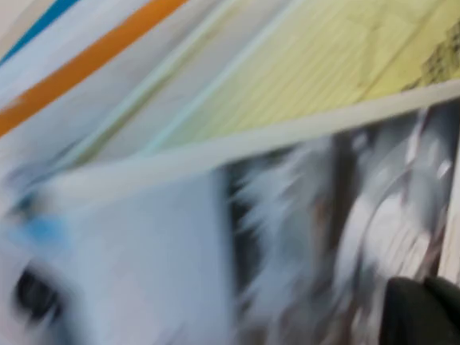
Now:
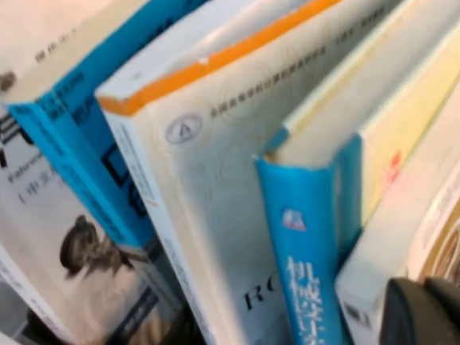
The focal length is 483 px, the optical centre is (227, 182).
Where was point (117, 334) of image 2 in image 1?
out of view
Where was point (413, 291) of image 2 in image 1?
on the gripper
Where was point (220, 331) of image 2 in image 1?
out of view
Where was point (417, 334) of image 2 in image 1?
on the gripper
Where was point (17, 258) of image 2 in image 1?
out of view
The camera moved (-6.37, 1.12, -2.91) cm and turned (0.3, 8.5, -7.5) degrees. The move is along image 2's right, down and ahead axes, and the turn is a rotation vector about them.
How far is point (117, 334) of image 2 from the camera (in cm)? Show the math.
Same point in image 1: out of view, so can't triangulate
Depth ~ 31.2 cm
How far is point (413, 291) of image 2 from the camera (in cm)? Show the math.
Same point in image 1: it moves with the camera, so can't triangulate
Depth ~ 10.5 cm
